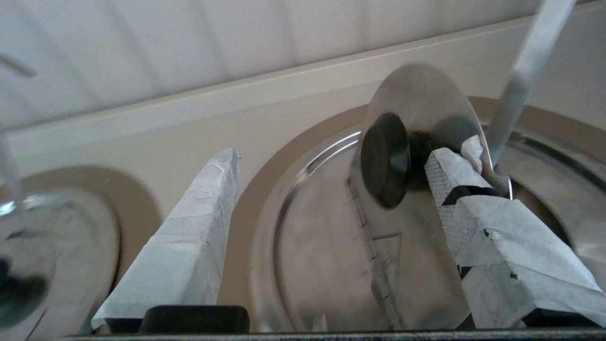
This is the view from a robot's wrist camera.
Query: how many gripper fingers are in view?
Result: Two fingers.
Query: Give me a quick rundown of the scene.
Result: A gripper wrapped in white material is reaching over a pale surface with shiny round metalware on it. A metal lid with a black knob is tilted up near the right side. Behind it all is a whitish panel with faint vertical grooves.
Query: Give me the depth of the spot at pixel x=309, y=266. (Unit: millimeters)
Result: Estimated at 196 mm.
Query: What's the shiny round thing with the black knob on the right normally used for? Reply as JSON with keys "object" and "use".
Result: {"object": "metal lid", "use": "covering a pot or pan"}
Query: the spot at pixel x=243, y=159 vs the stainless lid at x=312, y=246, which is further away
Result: Probably the spot at pixel x=243, y=159.
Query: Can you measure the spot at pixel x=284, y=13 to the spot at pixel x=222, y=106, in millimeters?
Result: Somewhere around 114 mm.
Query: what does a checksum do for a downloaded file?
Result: It lets you check that the file wasn't corrupted or changed along the way.
